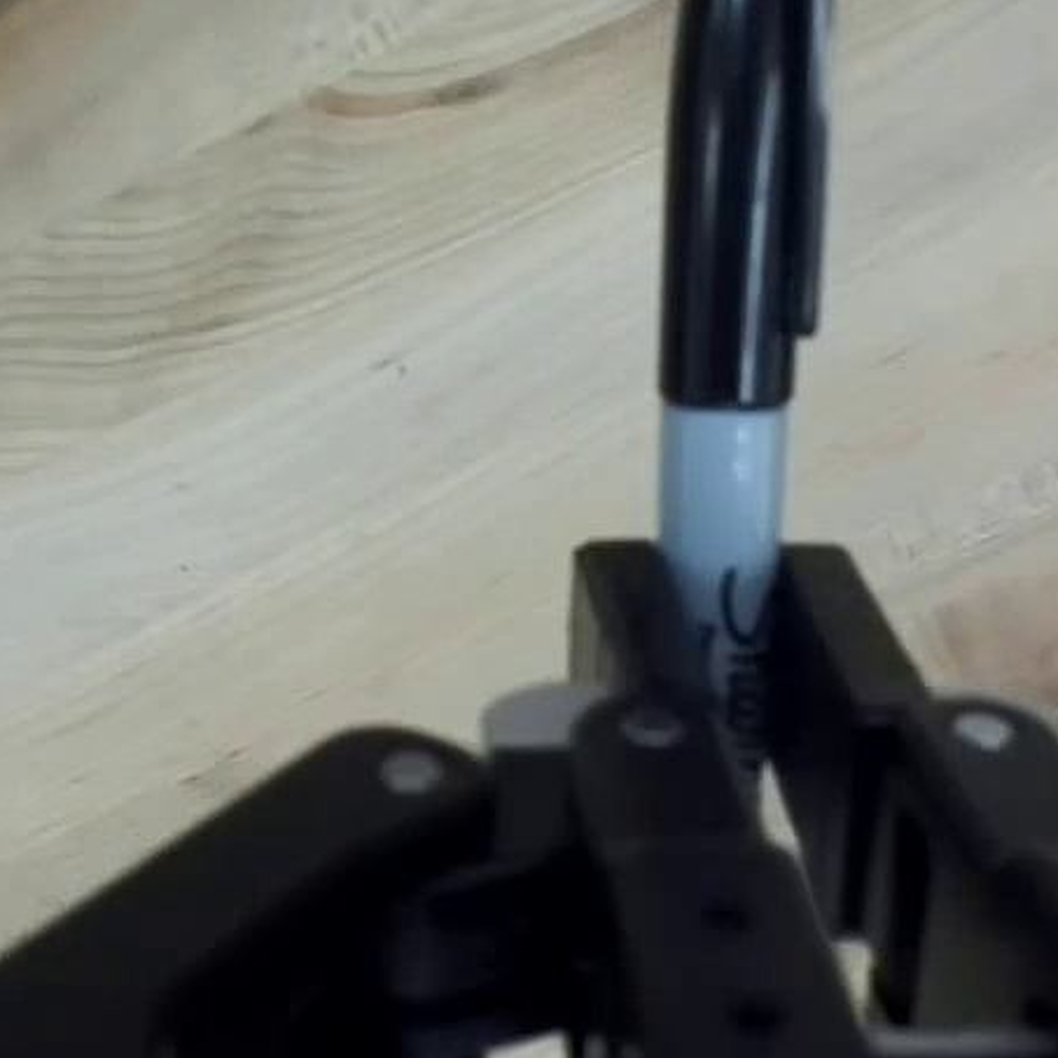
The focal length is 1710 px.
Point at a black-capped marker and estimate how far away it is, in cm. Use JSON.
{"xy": [725, 272], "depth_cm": 15.2}
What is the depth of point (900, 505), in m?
0.375
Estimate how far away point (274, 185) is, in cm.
32.8
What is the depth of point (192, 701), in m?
0.382
